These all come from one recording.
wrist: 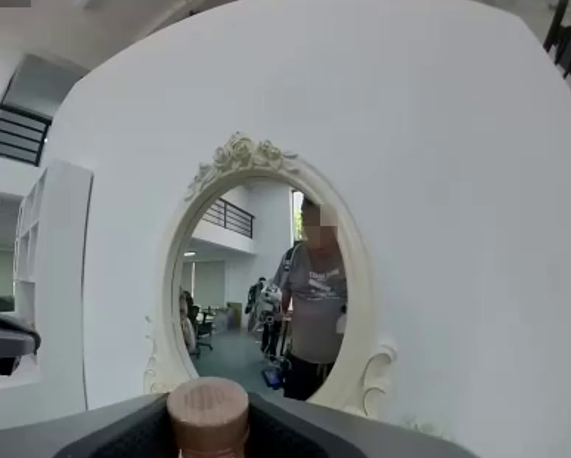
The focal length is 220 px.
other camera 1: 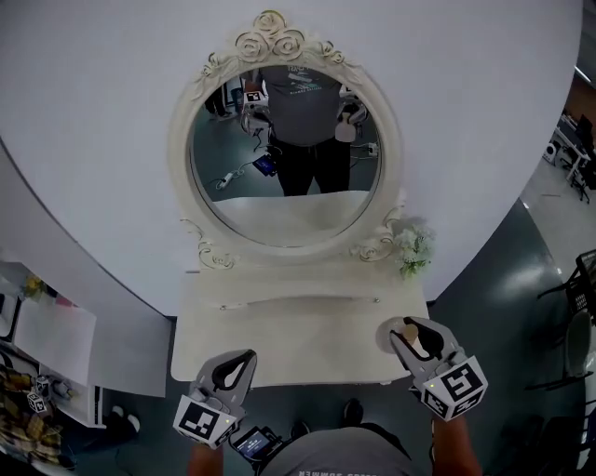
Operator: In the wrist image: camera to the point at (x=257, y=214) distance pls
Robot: Approximately 21 inches
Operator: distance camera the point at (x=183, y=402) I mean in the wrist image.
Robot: Approximately 3 inches
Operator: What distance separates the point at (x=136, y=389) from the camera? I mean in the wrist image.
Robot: Approximately 20 inches
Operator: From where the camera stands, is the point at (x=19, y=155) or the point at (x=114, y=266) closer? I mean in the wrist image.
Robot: The point at (x=114, y=266)
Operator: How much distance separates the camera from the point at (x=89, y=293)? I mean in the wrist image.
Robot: Approximately 30 inches
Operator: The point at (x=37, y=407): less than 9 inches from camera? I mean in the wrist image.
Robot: No
